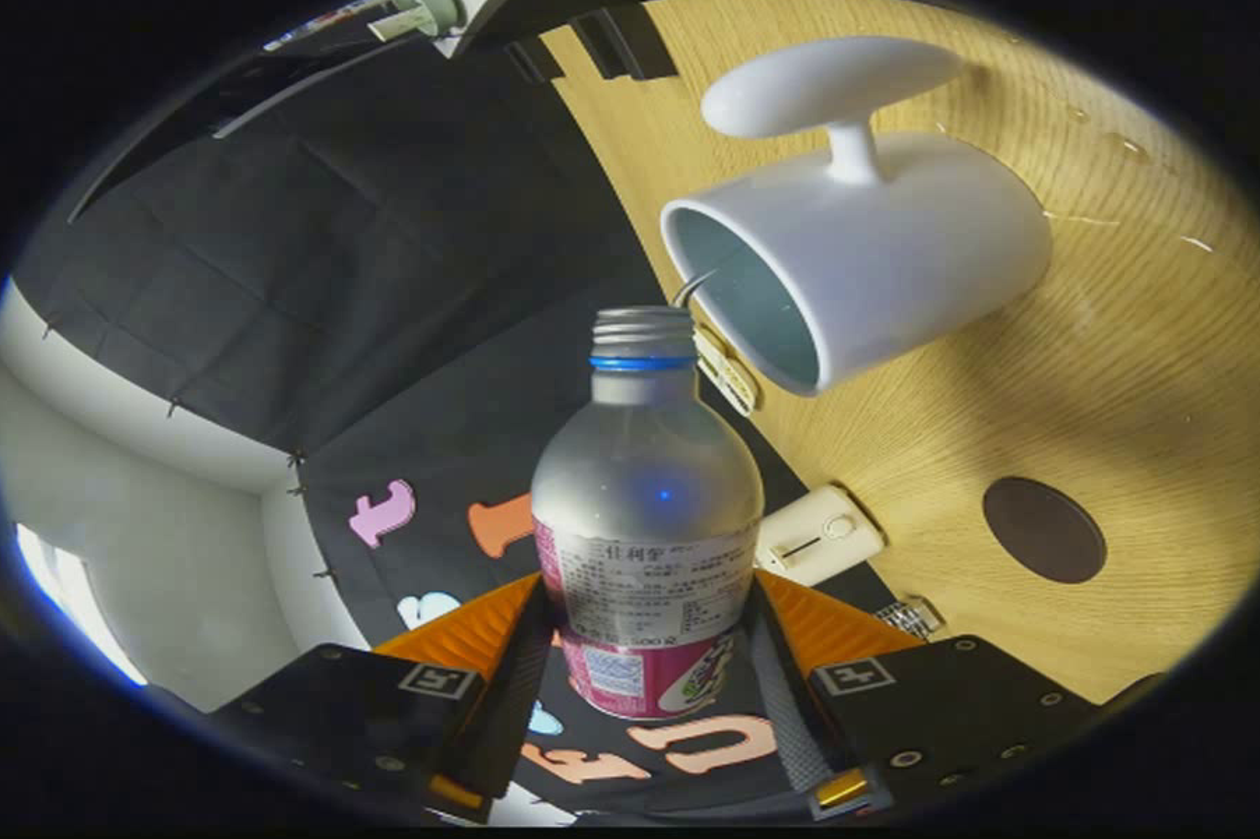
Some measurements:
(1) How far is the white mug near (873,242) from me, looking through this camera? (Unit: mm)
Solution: approximately 79 millimeters
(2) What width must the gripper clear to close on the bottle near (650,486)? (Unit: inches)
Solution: approximately 2.2 inches
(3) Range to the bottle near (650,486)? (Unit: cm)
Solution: approximately 9.9 centimeters
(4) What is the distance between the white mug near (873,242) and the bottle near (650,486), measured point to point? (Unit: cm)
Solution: approximately 7.8 centimeters
